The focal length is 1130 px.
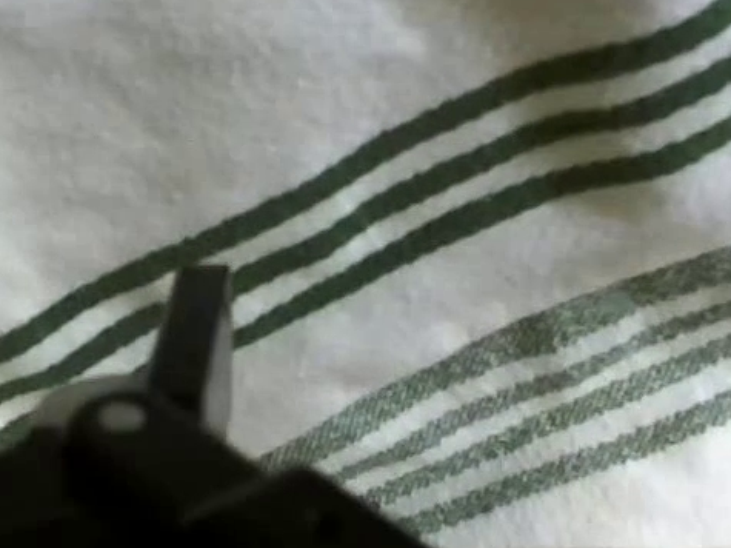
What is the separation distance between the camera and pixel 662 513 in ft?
0.939

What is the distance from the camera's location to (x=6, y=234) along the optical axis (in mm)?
223

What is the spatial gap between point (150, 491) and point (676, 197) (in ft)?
0.479

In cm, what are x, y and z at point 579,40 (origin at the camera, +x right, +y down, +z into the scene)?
(3.6, -4.0, 19.1)

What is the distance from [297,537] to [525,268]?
14.7 centimetres

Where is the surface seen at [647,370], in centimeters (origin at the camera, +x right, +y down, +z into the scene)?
(6.2, 2.1, 25.5)

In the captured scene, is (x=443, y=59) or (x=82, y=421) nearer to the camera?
(x=82, y=421)

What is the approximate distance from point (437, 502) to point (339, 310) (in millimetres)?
68

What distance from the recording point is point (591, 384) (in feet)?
0.840

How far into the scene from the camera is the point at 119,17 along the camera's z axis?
0.624 feet

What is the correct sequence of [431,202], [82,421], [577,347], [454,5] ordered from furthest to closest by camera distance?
1. [577,347]
2. [431,202]
3. [454,5]
4. [82,421]

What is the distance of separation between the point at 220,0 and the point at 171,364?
8.2cm

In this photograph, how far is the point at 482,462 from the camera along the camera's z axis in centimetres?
27.1

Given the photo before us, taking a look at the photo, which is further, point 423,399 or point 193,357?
point 423,399

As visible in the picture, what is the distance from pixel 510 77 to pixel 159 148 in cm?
6.6

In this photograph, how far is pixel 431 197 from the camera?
0.715 ft

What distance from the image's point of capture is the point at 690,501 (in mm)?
283

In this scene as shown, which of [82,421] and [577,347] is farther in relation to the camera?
[577,347]

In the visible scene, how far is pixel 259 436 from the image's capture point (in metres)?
0.261

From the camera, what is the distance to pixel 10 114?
0.667ft

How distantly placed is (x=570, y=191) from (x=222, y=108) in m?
0.068

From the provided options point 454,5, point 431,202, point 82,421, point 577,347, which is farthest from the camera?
point 577,347

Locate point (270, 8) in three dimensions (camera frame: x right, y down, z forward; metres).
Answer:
(-0.016, -0.045, 0.189)
